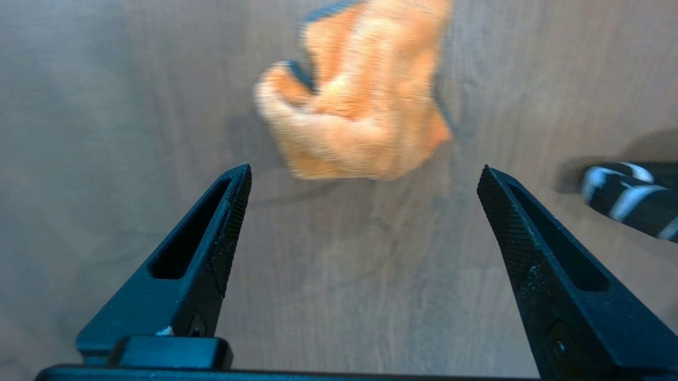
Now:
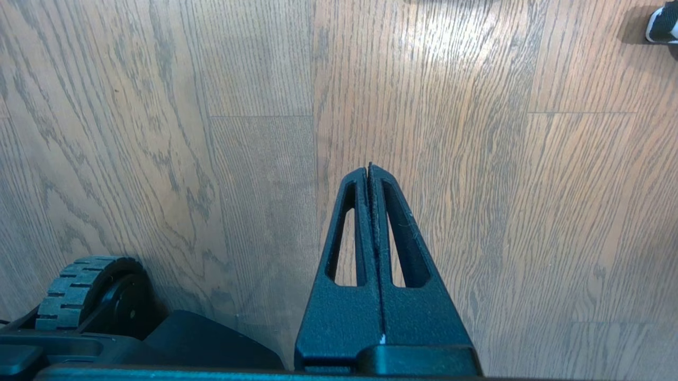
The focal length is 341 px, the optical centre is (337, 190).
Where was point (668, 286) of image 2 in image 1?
out of view
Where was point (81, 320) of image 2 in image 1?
out of view
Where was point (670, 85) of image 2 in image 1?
[604, 230]
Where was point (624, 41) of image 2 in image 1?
[556, 196]
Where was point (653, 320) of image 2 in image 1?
out of view
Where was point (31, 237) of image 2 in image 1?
out of view
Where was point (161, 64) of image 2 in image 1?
out of view
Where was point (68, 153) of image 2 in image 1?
out of view
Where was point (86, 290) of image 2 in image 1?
out of view
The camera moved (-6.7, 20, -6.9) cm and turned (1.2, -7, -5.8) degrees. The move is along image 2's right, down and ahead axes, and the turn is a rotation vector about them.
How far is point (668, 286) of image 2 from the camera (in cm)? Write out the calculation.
Match in image 1: out of view, so can't triangulate
Estimated depth ~ 47.9 cm
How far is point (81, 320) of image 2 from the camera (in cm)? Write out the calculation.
Match in image 1: out of view, so can't triangulate
Estimated depth ~ 37.6 cm
